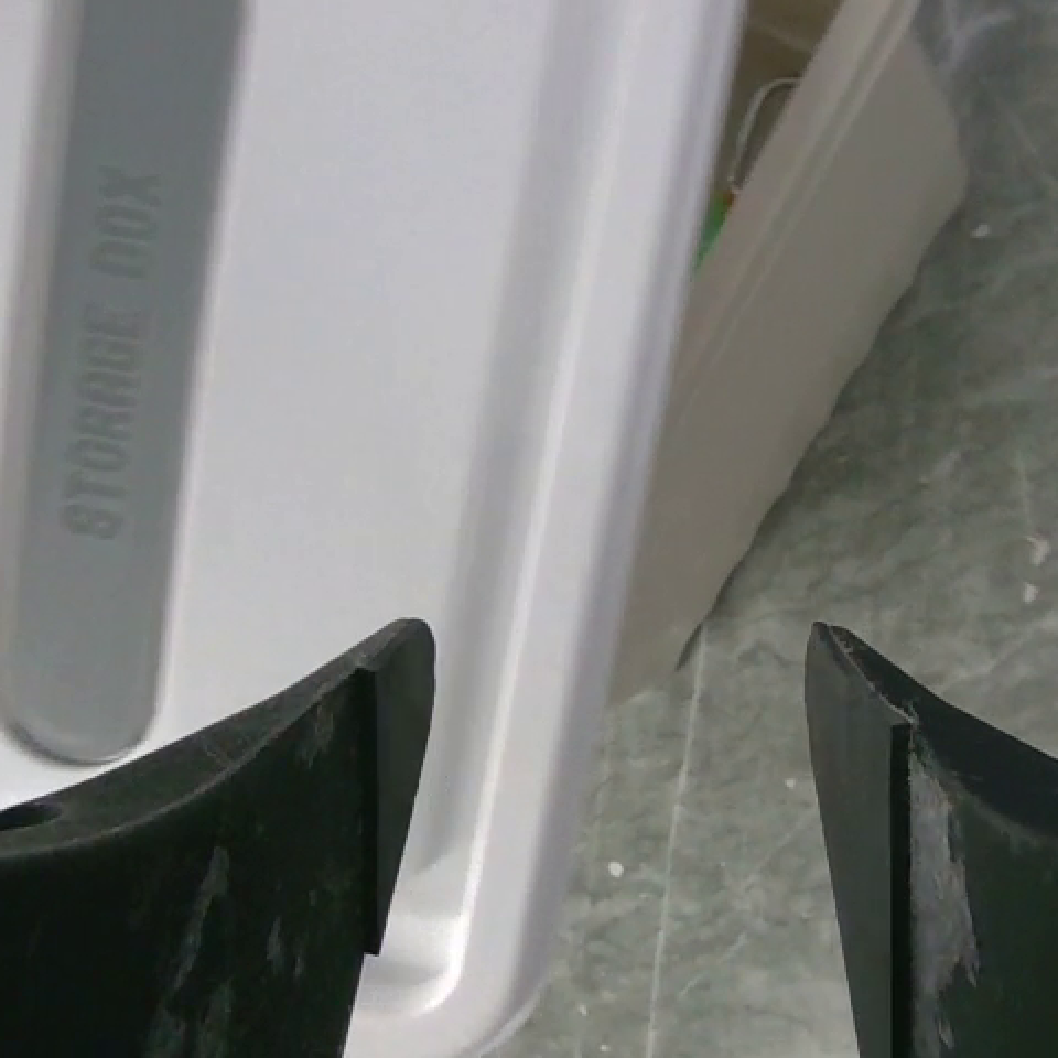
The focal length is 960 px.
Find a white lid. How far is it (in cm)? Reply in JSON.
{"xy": [448, 153], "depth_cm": 18.1}
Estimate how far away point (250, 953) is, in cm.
8.4
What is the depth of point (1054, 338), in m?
0.328
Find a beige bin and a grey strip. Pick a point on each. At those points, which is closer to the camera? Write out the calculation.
Beige bin: pixel (849, 197), depth ≈ 26.8 cm
Grey strip: pixel (71, 671), depth ≈ 19.6 cm
Compare the depths: 19.6 < 26.8
Answer: grey strip
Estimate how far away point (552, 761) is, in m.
0.197
